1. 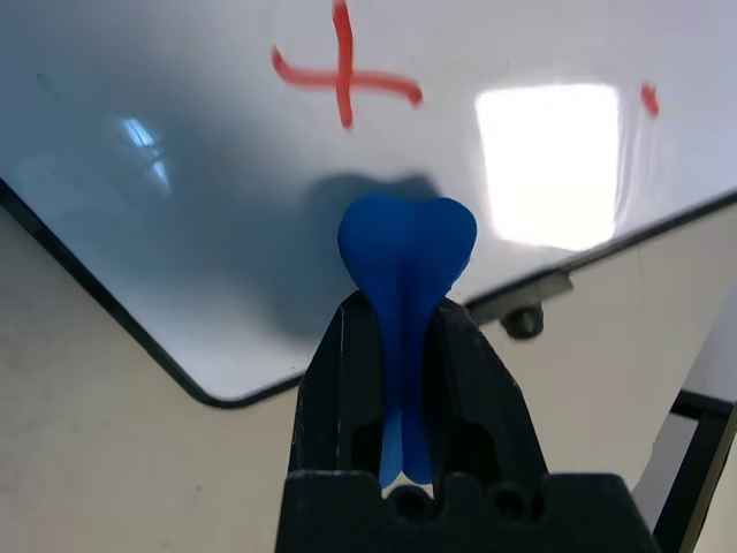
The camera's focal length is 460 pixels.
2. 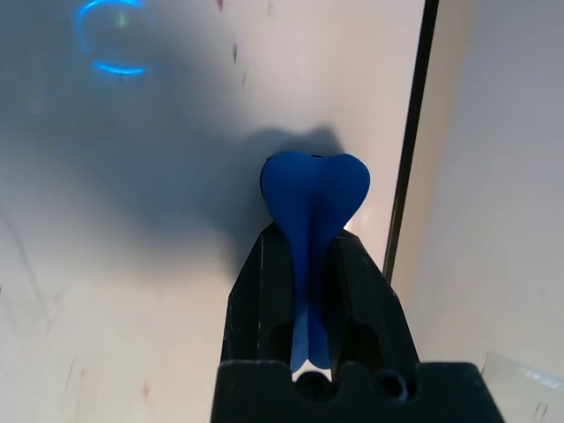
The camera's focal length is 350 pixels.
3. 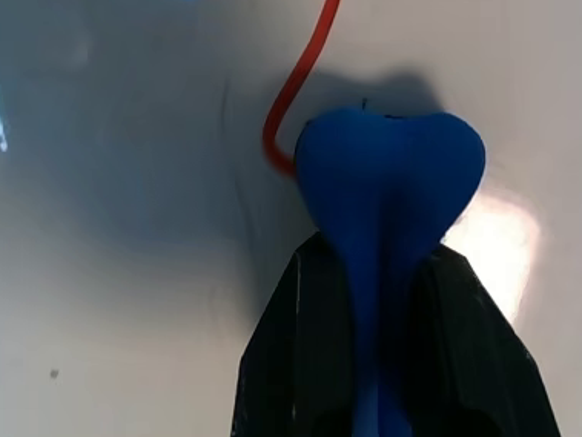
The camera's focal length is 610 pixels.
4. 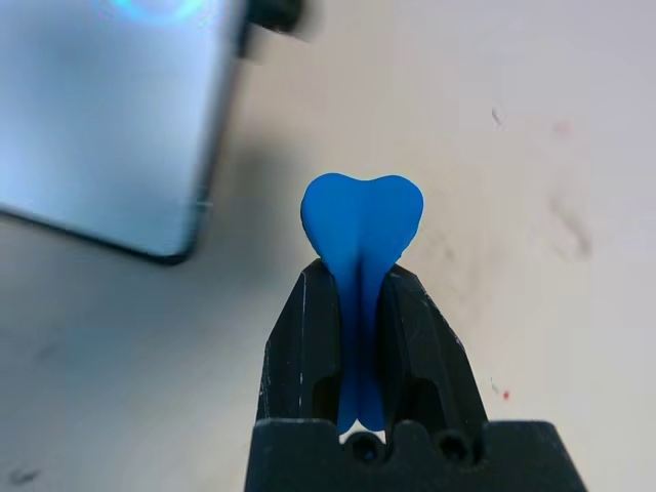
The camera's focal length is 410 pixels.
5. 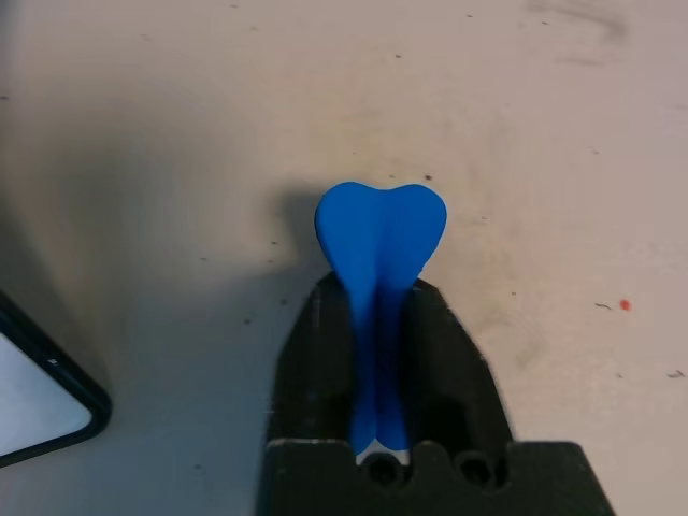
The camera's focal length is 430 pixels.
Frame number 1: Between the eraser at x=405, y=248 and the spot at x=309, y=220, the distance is 2.9 centimeters.
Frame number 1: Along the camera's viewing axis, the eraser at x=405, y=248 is 10.3 centimeters out.
